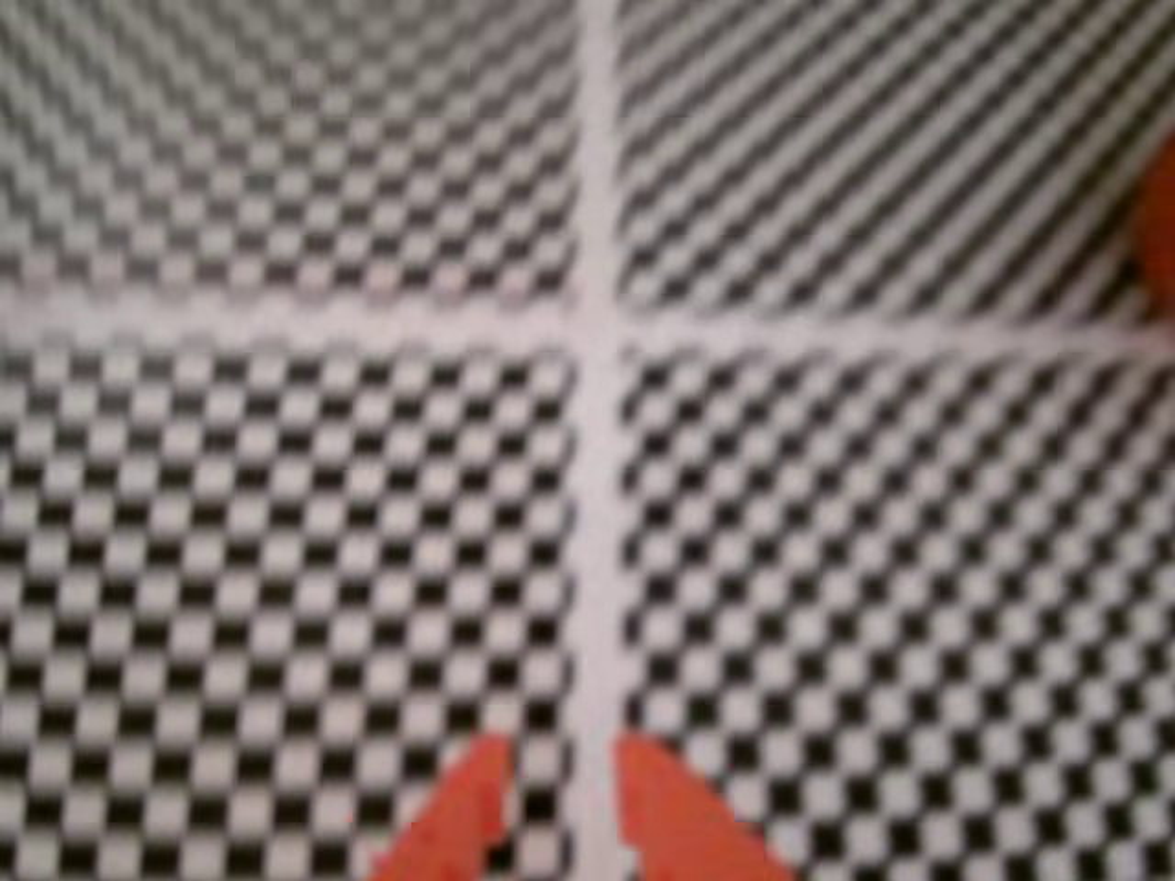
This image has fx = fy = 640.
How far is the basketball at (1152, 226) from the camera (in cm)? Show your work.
True size ≈ 3.2 cm
Endpoints: (1152, 158), (1152, 312)
Apparent size = 312 - 158 = 154 px
Depth = focal length * true size / apparent size = 640 * 3.2 / 154 = 13.3 cm
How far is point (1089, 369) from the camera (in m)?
0.129
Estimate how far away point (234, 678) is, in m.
0.105
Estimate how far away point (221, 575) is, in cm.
10.9
